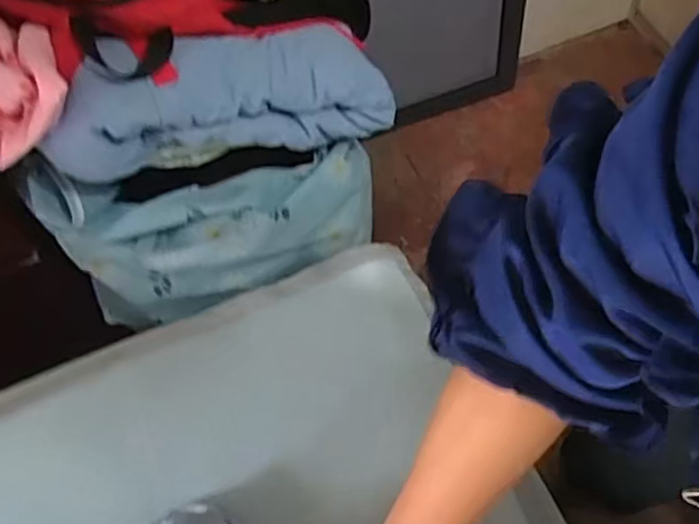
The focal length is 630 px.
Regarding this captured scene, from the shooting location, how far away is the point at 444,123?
59.91 inches

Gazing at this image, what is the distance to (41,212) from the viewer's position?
0.809 m

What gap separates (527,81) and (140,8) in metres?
1.106

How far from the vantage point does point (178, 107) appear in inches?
27.38

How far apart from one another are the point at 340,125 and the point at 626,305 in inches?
22.92

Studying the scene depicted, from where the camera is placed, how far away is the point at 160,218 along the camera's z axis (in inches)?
30.84

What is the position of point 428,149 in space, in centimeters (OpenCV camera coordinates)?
(19.0, -26.7, 151.5)

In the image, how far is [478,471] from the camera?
1.109 ft

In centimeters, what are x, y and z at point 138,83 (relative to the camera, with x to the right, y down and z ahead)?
(-21.5, -18.3, 67.2)

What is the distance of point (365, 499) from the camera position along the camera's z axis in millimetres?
691

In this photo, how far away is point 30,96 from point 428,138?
1020 mm

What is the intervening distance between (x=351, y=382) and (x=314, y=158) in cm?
29.9

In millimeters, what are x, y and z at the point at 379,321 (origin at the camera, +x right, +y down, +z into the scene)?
(37, 74, 772)

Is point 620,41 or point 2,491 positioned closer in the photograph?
point 2,491

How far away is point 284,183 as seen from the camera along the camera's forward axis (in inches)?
31.60

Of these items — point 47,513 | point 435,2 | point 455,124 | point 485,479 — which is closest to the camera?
point 485,479

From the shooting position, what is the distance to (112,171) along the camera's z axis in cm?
73.7

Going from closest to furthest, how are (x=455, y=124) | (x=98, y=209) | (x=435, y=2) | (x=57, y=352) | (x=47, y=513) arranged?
(x=47, y=513) < (x=98, y=209) < (x=57, y=352) < (x=435, y=2) < (x=455, y=124)

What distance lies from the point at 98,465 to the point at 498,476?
1.697ft

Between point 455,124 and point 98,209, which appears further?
point 455,124

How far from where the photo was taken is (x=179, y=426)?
2.332ft

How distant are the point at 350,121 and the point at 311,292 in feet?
0.715

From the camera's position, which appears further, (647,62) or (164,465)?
(647,62)
